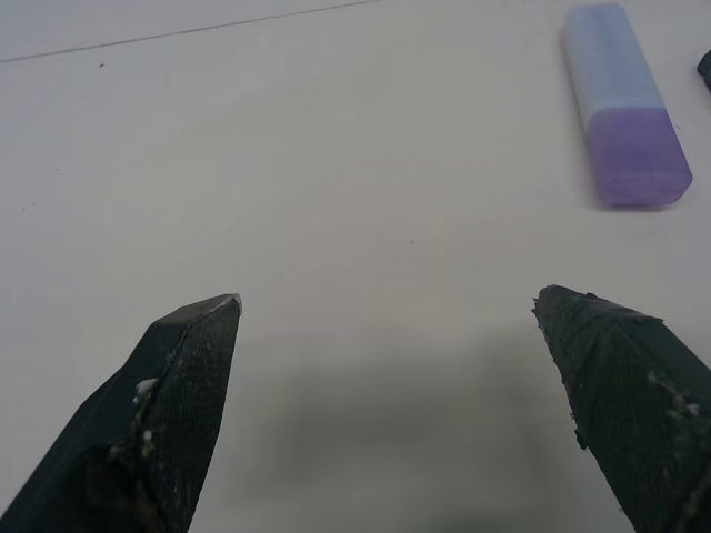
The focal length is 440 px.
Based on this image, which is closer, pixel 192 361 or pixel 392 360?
pixel 192 361

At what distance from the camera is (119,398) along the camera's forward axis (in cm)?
6.2

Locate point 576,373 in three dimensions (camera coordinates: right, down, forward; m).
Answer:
(0.042, 0.021, 0.085)

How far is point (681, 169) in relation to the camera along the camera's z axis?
154mm

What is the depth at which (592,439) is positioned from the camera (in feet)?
0.26

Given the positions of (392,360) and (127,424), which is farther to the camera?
(392,360)

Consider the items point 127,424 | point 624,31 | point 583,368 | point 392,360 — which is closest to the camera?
point 127,424

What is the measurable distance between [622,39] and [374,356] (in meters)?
0.18

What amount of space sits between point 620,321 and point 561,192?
0.372 feet

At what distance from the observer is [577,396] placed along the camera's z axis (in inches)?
3.37

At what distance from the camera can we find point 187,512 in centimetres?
7.0

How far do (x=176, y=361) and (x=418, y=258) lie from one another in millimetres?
110

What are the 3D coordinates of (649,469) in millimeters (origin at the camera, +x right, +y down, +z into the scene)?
(43, 30, 65)

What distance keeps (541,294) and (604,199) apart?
0.09m

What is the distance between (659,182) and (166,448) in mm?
172

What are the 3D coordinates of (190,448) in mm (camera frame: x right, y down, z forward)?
(-27, 30, 71)

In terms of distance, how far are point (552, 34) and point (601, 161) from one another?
0.350 ft

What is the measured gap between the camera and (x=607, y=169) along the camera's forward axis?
0.16 metres

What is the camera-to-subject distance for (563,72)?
0.708 ft

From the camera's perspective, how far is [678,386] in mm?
61

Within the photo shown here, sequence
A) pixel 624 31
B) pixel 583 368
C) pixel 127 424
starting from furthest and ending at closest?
pixel 624 31 → pixel 583 368 → pixel 127 424

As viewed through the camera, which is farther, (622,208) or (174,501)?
(622,208)

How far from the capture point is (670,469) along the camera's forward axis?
61 mm
